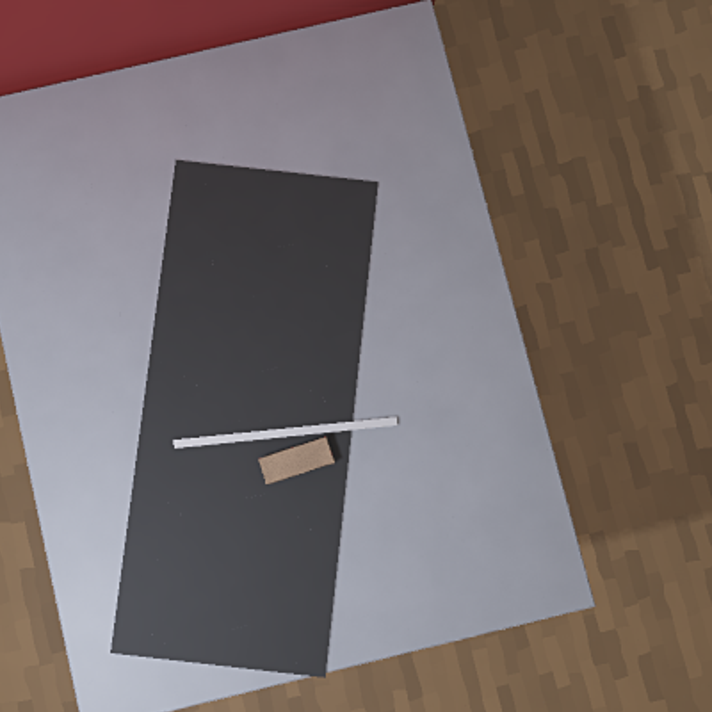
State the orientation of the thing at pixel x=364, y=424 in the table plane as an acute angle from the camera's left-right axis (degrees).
6
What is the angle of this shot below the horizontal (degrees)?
79
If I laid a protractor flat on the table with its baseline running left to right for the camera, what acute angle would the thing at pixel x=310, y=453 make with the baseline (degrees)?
19
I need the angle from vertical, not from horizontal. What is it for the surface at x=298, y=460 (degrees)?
90
